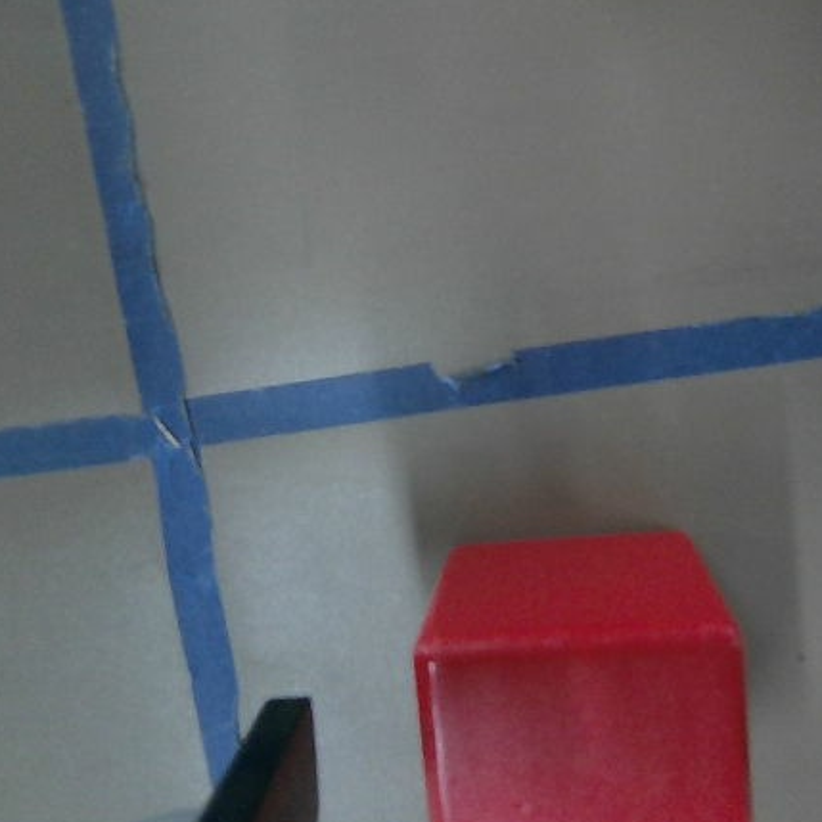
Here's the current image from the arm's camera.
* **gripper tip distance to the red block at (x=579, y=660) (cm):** 3.5
